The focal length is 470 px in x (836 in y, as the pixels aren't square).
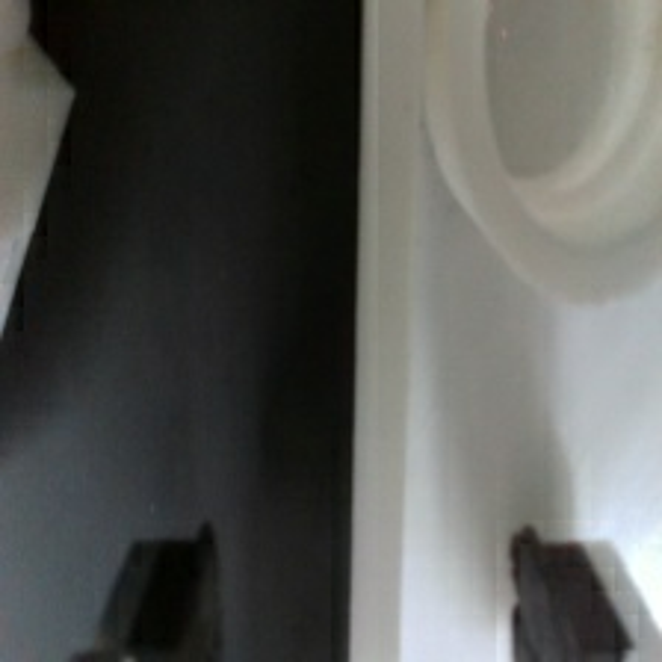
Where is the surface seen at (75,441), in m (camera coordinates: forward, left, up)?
(0.096, 0.053, -0.013)

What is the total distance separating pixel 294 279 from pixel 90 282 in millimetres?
40

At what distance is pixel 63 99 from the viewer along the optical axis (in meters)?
0.09

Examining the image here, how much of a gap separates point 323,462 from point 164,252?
0.04 m

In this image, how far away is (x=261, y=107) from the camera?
0.274ft

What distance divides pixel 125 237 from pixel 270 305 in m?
0.03

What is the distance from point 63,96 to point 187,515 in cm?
5.1

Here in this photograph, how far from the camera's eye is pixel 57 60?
0.09 meters

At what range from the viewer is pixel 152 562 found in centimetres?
7.6

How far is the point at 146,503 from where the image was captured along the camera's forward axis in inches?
3.82

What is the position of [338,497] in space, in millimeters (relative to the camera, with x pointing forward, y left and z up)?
(92, -1, -19)

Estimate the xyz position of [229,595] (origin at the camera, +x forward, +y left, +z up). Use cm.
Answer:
(9.9, 2.3, -3.2)

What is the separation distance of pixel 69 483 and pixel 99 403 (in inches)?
0.50

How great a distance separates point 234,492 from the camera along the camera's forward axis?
3.75 inches

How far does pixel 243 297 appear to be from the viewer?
8.9cm

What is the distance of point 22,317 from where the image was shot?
0.09 meters

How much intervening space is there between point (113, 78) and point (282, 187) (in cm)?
3.2

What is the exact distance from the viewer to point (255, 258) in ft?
0.29
